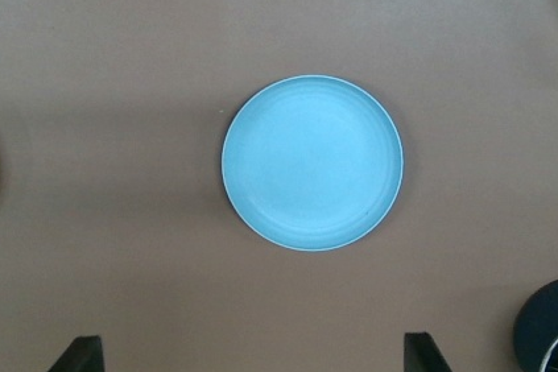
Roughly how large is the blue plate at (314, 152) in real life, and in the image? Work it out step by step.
Real span ≈ 20.0 cm
Opposite edges: (249, 226), (375, 100)
Span in the image = √((375 − 249)² + (226 − 100)²) = 178 px
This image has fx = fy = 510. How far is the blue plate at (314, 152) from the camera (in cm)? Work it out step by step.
Depth = focal length × real span / span in the image = 510 × 20.0 / 178 = 57.3 cm
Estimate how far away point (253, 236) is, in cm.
60.3
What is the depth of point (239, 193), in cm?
58.0
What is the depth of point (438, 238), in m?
0.595
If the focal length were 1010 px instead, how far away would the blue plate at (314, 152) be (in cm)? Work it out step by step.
Depth = focal length × real span / span in the image = 1010 × 20.0 / 178 = 113.5 cm
